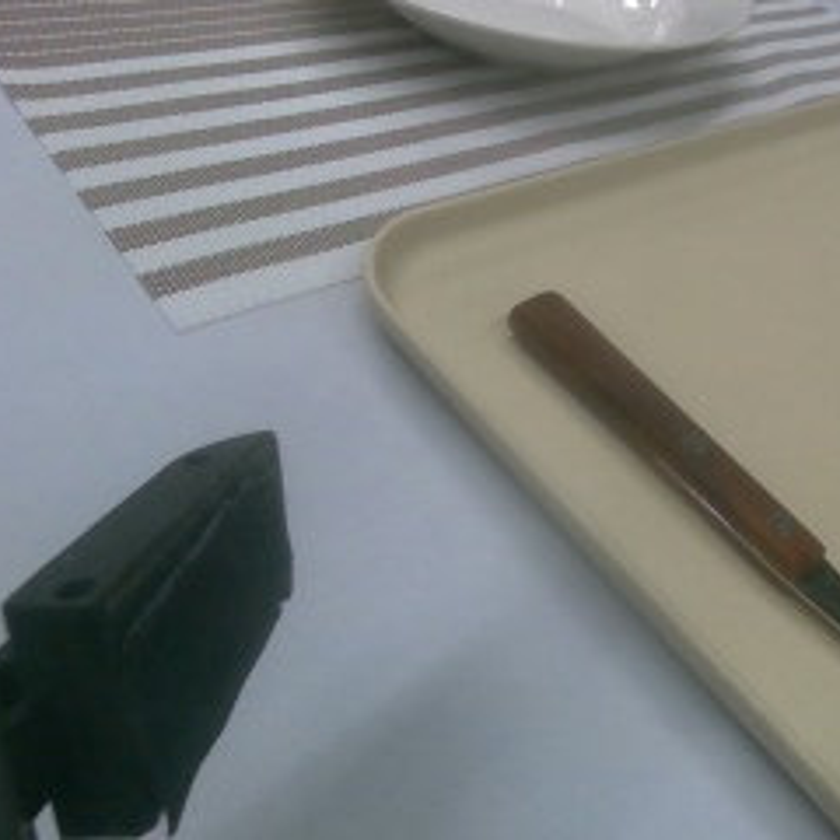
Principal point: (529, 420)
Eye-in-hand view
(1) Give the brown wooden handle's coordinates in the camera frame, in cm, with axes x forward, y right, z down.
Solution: (20.2, 0.8, -2.3)
